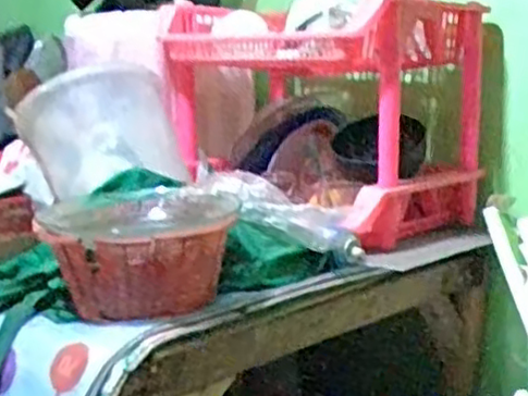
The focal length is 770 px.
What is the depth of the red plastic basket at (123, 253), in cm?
83.6
